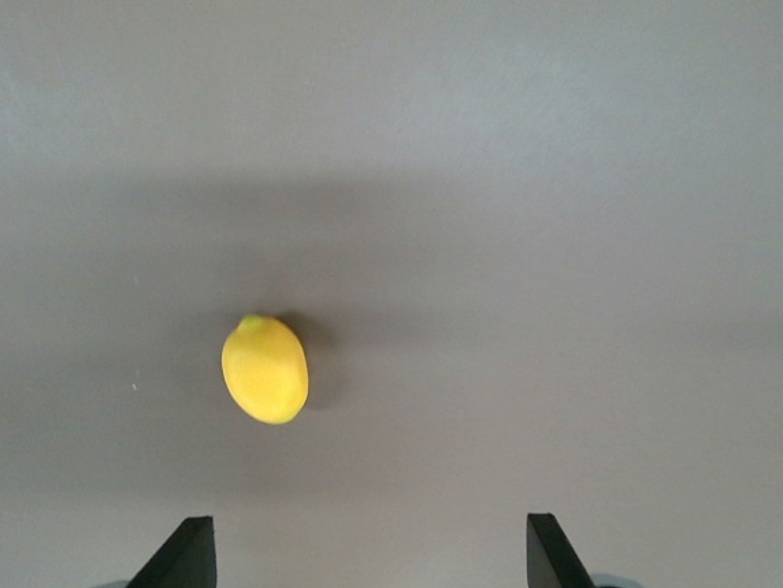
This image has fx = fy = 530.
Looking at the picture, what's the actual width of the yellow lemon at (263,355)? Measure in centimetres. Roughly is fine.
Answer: 6 cm wide.
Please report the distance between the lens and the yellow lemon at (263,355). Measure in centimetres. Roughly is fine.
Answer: Maybe 40 cm.
